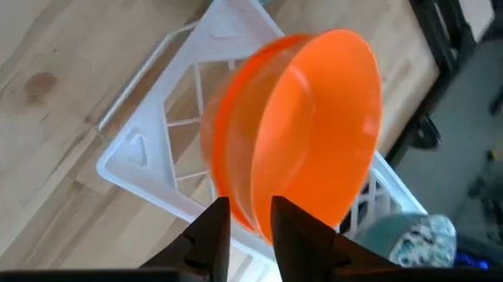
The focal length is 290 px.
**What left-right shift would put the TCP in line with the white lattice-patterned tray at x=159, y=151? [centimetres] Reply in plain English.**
My estimate is 5.2 cm to the left.

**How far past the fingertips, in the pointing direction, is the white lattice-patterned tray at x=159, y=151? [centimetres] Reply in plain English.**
Approximately 7.2 cm.

